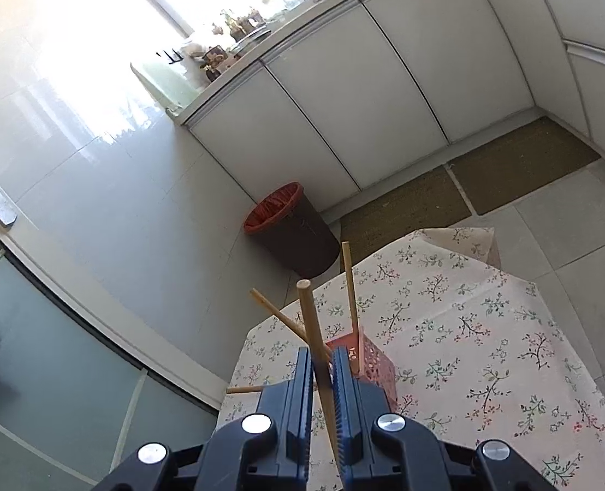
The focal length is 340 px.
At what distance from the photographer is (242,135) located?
122.9 centimetres

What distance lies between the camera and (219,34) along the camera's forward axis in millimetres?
1472

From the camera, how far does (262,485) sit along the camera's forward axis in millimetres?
63

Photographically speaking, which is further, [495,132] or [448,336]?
[495,132]

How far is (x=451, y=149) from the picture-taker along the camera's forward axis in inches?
46.23

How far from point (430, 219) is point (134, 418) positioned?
101.0cm

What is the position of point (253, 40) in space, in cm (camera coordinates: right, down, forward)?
(-24.0, -96.8, 136.3)

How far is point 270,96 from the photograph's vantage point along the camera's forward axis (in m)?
1.123

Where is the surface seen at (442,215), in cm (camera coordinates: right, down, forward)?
(45.7, -10.6, 104.2)

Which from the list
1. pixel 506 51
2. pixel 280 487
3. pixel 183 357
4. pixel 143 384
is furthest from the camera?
pixel 506 51

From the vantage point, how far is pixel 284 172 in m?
1.317

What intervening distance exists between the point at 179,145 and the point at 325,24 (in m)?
0.666

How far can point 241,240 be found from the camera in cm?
122.3

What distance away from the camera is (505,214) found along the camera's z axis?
85.7 cm

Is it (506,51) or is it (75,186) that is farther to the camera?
(506,51)

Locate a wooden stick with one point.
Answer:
(314, 330)

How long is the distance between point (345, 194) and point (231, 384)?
908mm

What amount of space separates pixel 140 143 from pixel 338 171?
0.740 meters
